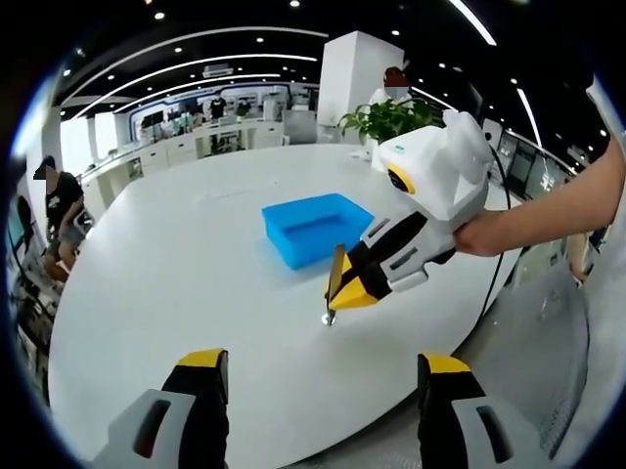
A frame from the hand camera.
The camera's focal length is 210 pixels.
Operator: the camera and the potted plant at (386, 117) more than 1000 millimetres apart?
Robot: Nope
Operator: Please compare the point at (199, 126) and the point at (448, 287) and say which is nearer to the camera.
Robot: The point at (448, 287), by the look of it.
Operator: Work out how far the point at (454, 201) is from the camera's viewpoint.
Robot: It's 111 millimetres away.
